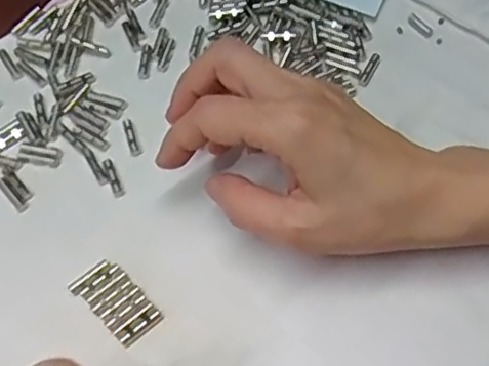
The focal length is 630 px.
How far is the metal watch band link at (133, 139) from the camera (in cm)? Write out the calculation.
Edge pixels: (125, 119), (137, 156)
Real size ≈ 2.0 cm
Size in the image = sqrt((137 - 125)^2 + (156 - 119)^2) = 39 px
Depth = focal length * real size / size in the image = 630 * 2.0 / 39 = 32.3 cm
